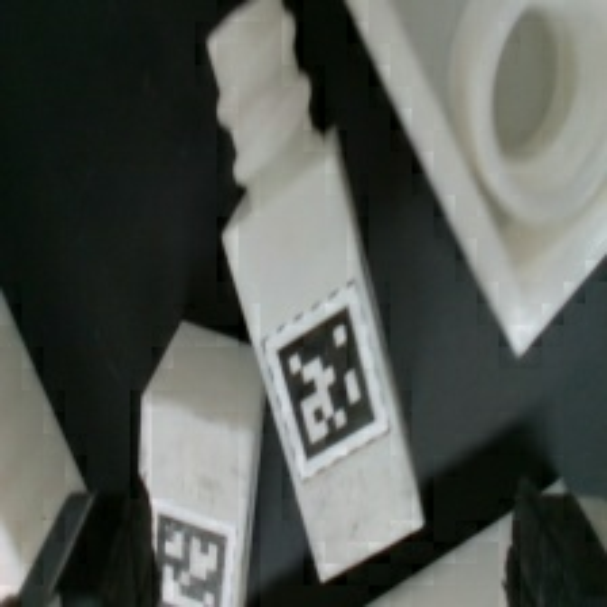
the point at (x=378, y=107) depth estimate (inches) = 5.1
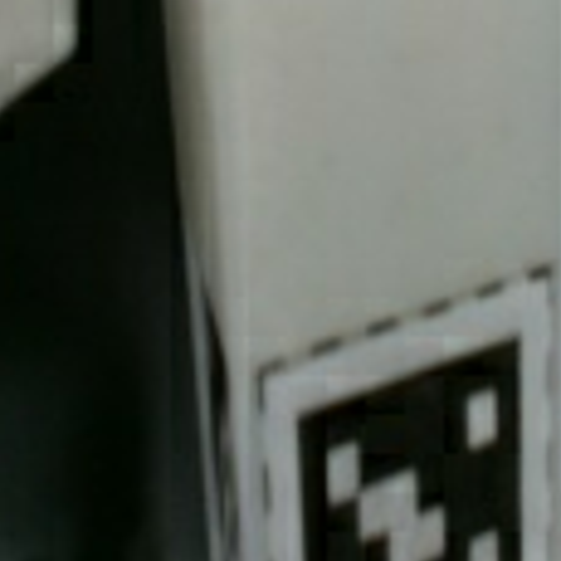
the point at (x=348, y=397) depth estimate (inches) = 2.4
